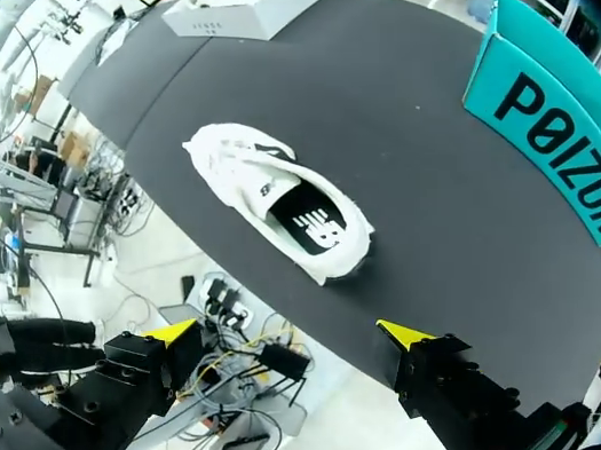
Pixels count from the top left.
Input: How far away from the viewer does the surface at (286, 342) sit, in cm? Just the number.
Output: 92
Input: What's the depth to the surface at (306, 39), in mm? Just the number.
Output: 373
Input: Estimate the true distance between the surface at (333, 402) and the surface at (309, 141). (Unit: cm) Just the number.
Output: 112
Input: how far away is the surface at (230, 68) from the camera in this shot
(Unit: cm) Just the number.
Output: 40
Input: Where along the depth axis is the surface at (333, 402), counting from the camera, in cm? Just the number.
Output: 91
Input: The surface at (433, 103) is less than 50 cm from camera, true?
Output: yes
